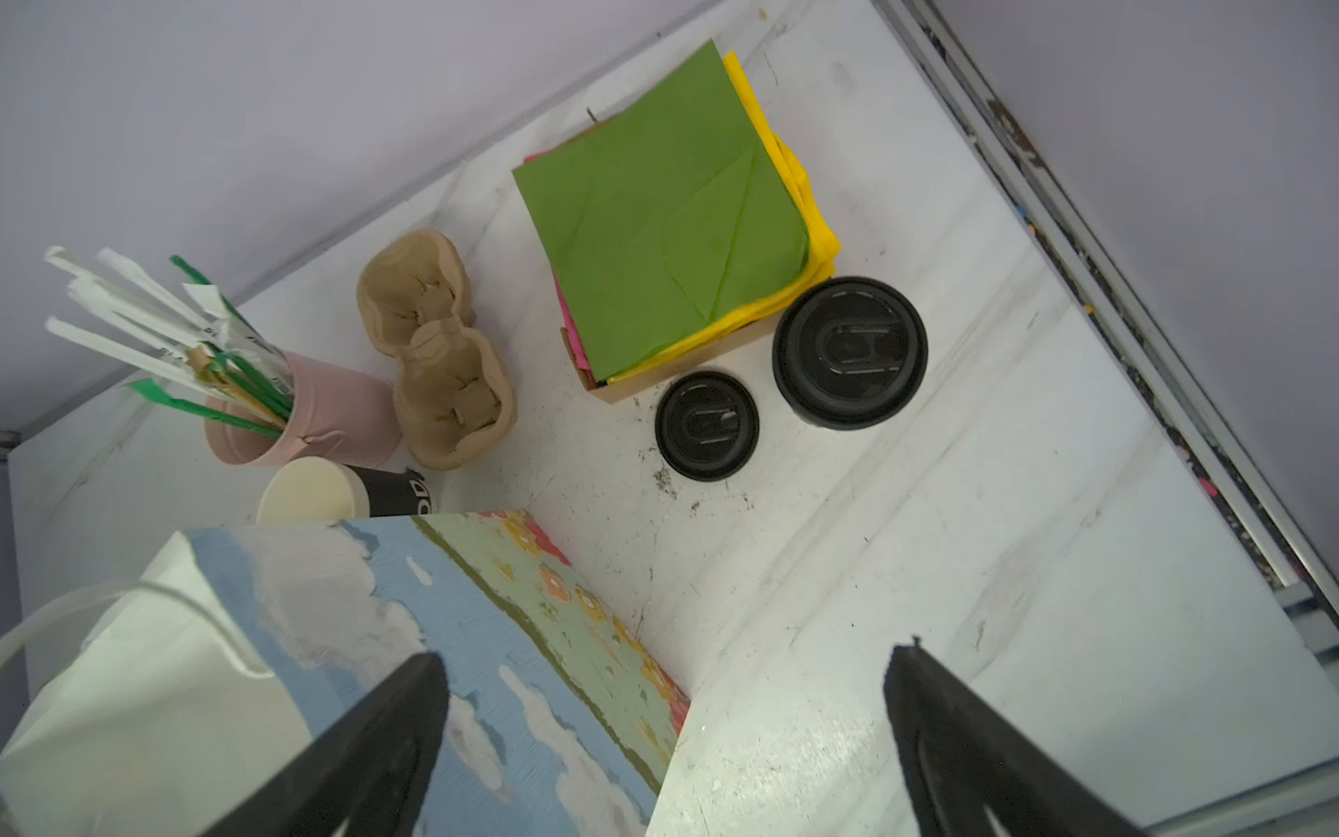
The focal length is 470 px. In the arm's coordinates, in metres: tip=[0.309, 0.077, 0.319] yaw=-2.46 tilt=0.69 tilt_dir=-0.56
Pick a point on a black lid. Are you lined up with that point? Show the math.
Black lid: pixel (848, 347)
Spot straight below the gripper: (752, 540)
Error right in the picture ≈ 0.067 m
Error up in the picture ≈ 0.114 m
Picture right, in the arm's axes = (cos(yaw), sin(yaw)) = (cos(-2.46), sin(-2.46)) = (-0.777, -0.630)
Picture up, in the arm's axes = (-sin(yaw), cos(yaw)) = (0.630, -0.777)
Move = error right × picture right + error up × picture up = 0.067 × (-0.777, -0.630) + 0.114 × (0.630, -0.777) = (0.020, -0.131) m
Goal = tip + move = (0.309, 0.077) + (0.020, -0.131) = (0.329, -0.054) m
Distance to move = √(0.020² + (-0.131)²) = 0.133 m
Lined up (within 0.02 m)? 0.133 ≥ 0.02, so no
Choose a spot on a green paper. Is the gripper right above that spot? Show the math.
Green paper: pixel (667, 219)
Spot straight below the gripper: (752, 540)
Error right in the picture ≈ -0.058 m
Error up in the picture ≈ 0.248 m
Picture right, in the arm's axes = (cos(yaw), sin(yaw)) = (cos(-2.46), sin(-2.46)) = (-0.777, -0.630)
Picture up, in the arm's axes = (-sin(yaw), cos(yaw)) = (0.630, -0.777)
Move = error right × picture right + error up × picture up = -0.058 × (-0.777, -0.630) + 0.248 × (0.630, -0.777) = (0.201, -0.156) m
Goal = tip + move = (0.309, 0.077) + (0.201, -0.156) = (0.510, -0.079) m
Distance to move = √(0.201² + (-0.156)²) = 0.254 m
Lined up (within 0.02 m)? 0.254 ≥ 0.02, so no
